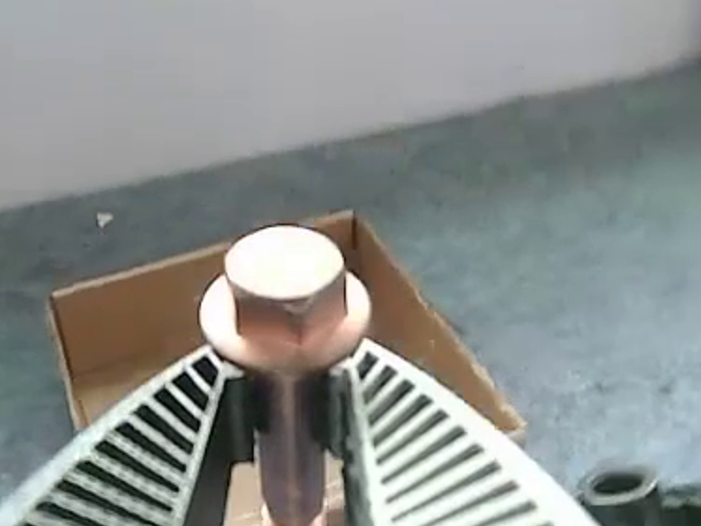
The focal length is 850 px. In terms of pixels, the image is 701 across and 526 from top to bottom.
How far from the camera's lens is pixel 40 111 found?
0.475 m

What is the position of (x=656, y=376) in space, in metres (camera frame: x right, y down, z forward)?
(0.146, 0.054, 0.416)

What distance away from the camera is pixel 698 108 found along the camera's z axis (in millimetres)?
606

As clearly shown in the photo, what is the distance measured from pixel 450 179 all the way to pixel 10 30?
272 mm

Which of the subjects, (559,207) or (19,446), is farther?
(559,207)

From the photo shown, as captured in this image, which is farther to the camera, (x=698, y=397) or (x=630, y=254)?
(x=630, y=254)

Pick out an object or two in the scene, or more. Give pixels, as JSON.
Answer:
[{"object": "bolt", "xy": [284, 312]}]

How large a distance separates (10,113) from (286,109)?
0.548ft

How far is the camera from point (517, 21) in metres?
0.564

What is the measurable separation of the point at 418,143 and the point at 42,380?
0.943ft

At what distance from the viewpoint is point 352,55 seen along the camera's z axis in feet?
1.742

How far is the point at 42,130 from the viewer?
1.583 feet

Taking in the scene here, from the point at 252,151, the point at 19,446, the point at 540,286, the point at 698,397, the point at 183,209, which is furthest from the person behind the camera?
the point at 252,151

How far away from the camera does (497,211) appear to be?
51.1cm

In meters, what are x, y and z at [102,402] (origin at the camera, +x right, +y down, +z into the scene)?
(-0.114, 0.064, 0.388)

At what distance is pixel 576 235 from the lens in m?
0.495

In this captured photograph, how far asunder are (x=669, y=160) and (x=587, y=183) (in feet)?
0.208

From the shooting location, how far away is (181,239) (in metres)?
0.485
